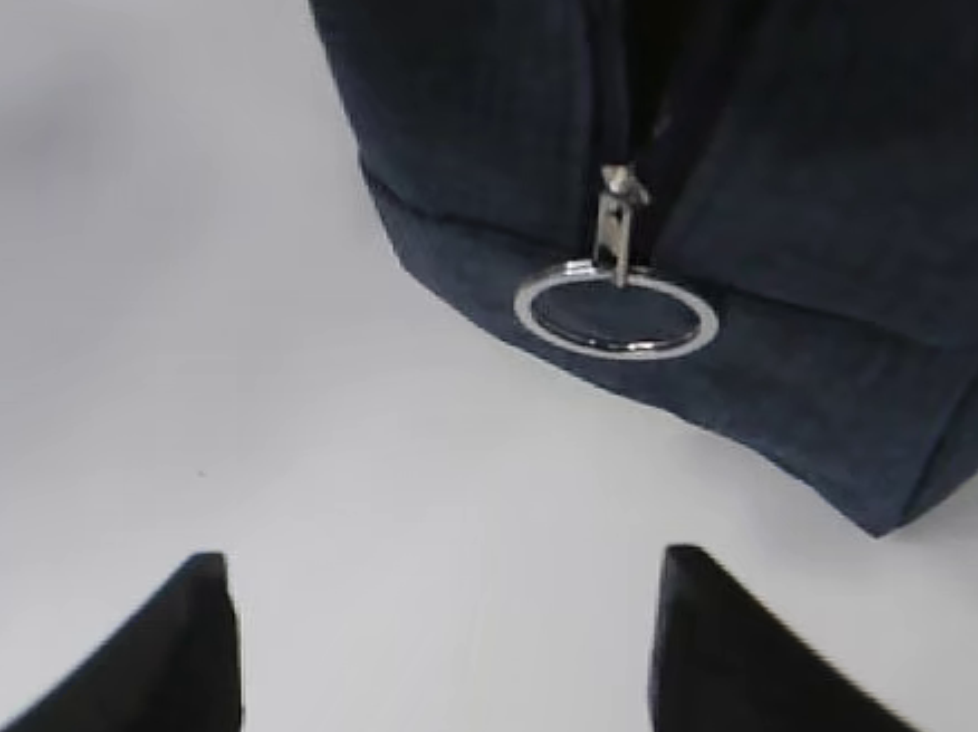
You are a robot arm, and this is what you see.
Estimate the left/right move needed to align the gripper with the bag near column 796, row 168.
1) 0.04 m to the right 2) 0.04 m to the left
1)
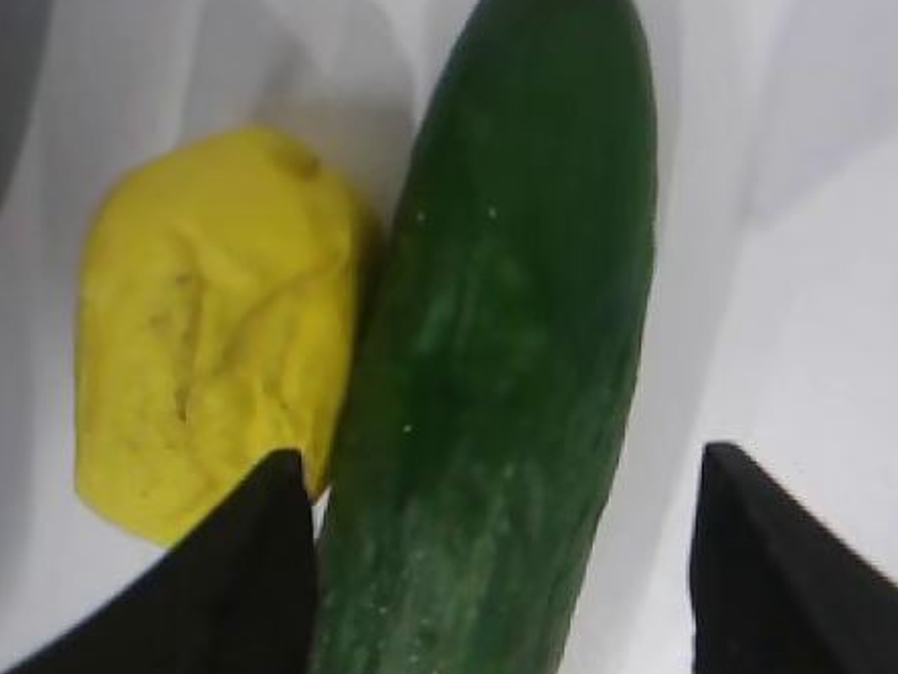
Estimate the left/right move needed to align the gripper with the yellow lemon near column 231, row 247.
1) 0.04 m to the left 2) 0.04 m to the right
1)
